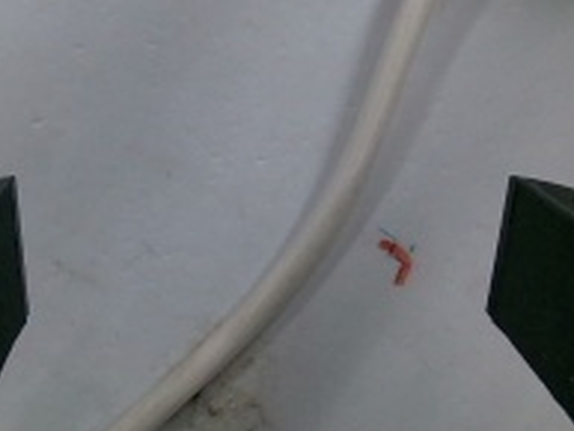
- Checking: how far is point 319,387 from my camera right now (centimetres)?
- It's roughly 15.5 centimetres from the lens.
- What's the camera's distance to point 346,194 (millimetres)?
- Somewhere near 154 millimetres.
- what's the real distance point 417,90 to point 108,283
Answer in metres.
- I'd say 0.088 metres.
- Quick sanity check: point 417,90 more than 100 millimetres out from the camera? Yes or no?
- yes
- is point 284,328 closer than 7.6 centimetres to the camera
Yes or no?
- no
